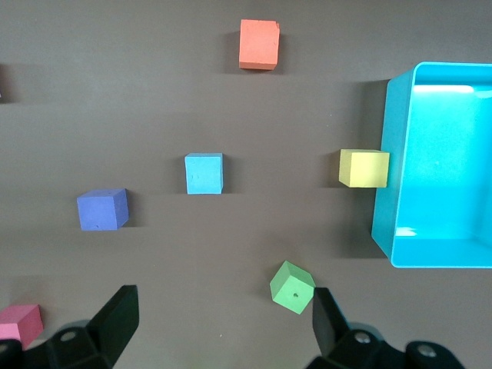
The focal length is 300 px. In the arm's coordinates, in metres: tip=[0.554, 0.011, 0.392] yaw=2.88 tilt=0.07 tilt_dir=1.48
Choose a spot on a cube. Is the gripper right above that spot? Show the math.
Cube: pixel (103, 207)
Going straight down, the gripper lands at: (237, 179)
Gap right in the picture ≈ -0.226 m
Gap up in the picture ≈ -0.038 m
Picture right, in the arm's axes = (cos(yaw), sin(yaw)) = (cos(2.88), sin(2.88)) = (-0.966, 0.259)
Picture up, in the arm's axes = (-sin(yaw), cos(yaw)) = (-0.259, -0.966)
Move = gap right × picture right + gap up × picture up = -0.226 × (-0.966, 0.259) + (-0.038) × (-0.259, -0.966) = (0.228, -0.022) m
New position = tip + move = (0.554, 0.011) + (0.228, -0.022) = (0.782, -0.011) m
Distance to move = √(0.228² + (-0.022)²) = 0.229 m
Lined up (within 0.02 m)? 0.229 ≥ 0.02, so no
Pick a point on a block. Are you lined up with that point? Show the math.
Block: pixel (260, 34)
Going straight down, the gripper lands at: (237, 179)
Gap right in the picture ≈ 0.038 m
Gap up in the picture ≈ 0.232 m
Picture right, in the arm's axes = (cos(yaw), sin(yaw)) = (cos(2.88), sin(2.88)) = (-0.966, 0.259)
Picture up, in the arm's axes = (-sin(yaw), cos(yaw)) = (-0.259, -0.966)
Move = gap right × picture right + gap up × picture up = 0.038 × (-0.966, 0.259) + 0.232 × (-0.259, -0.966) = (-0.097, -0.214) m
New position = tip + move = (0.554, 0.011) + (-0.097, -0.214) = (0.457, -0.203) m
Distance to move = √((-0.097)² + (-0.214)²) = 0.235 m
Lined up (within 0.02 m)? 0.235 ≥ 0.02, so no
